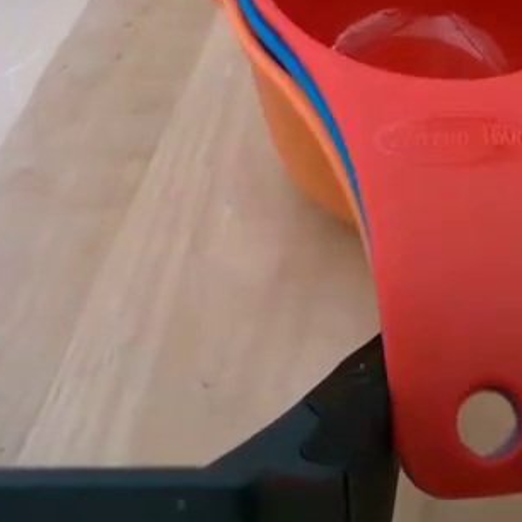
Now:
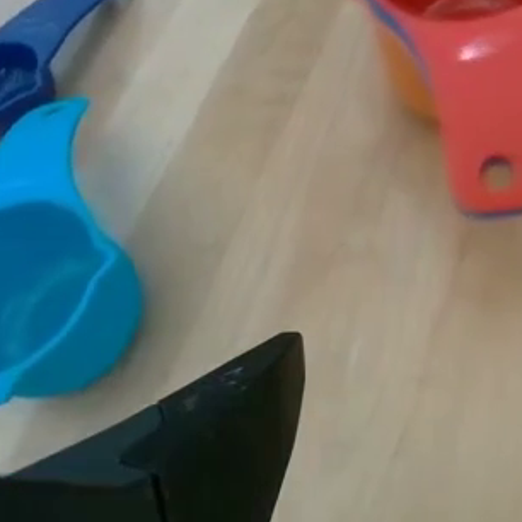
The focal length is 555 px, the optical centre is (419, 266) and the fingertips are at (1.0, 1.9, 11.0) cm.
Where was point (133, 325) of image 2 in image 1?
out of view
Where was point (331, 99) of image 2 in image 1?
[193, 195]
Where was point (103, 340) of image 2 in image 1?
out of view
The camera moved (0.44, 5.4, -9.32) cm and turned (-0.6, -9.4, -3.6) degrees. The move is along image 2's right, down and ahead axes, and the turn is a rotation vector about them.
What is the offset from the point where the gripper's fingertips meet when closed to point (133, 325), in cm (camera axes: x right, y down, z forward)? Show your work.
In image 1: out of view, so can't triangulate
Depth by eye ≈ 21.1 cm
Right of the camera = (x - centre x) * depth / focal length = (133 - 419) * 21.1 / 555 = -10.9 cm
Down from the camera = (y - centre y) * depth / focal length = (325 - 266) * 21.1 / 555 = 2.2 cm
From the fingertips = (right, down, depth) - fingertips = (-10.9, 2.2, 21.1) - (1.0, 1.9, 11.0) = (-11.9, 0.3, 10.1) cm
Between the fingers? no
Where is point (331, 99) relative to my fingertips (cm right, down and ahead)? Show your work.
In image 1: (193, 195)
Lens distortion: small
Without the rotation = (193, 195) rotated by (0.6, 9.4, 3.6) degrees = (298, 182)
Shift in y = 182 - 99 = 83 px
Pixels from centre = 182 - 266 = -84 px
Depth = (focal length * move down - pixels from centre * move ahead) / shift = (555 * 5.4 - (-84) * (-9.32)) / 83 = (2997 - 782.88) / 83 = 2214.12 / 83 = 26.7 cm
Right of the camera = (x - centre x) * depth / focal length = (331 - 419) * 26.7 / 555 = -4.2 cm
Down from the camera = (y - centre y) * depth / focal length = (99 - 266) * 26.7 / 555 = -8.0 cm
From the fingertips = (right, down, depth) - fingertips = (-4.2, -8.0, 26.7) - (1.0, 1.9, 11.0) = (-5.2, -9.9, 15.7) cm
Between the fingers? no
